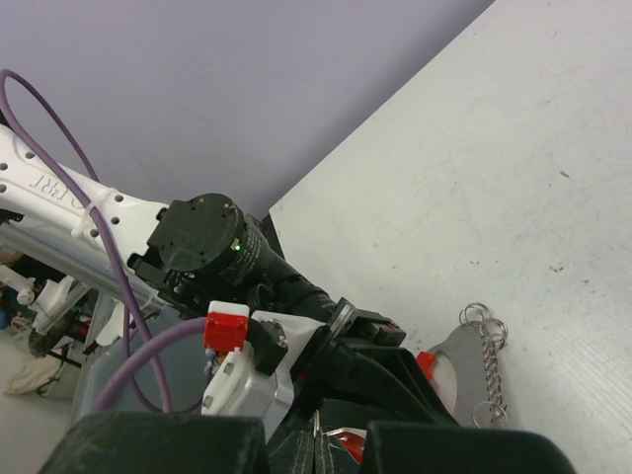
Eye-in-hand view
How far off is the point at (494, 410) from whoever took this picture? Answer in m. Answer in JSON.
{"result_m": 0.31}
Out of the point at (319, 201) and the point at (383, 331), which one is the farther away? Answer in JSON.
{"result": "point at (319, 201)"}
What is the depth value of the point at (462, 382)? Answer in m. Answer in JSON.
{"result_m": 0.33}
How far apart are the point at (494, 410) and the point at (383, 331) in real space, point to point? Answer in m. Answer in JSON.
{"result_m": 0.15}
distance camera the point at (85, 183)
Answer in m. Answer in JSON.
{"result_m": 0.31}
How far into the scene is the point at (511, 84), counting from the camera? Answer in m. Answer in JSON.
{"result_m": 0.49}
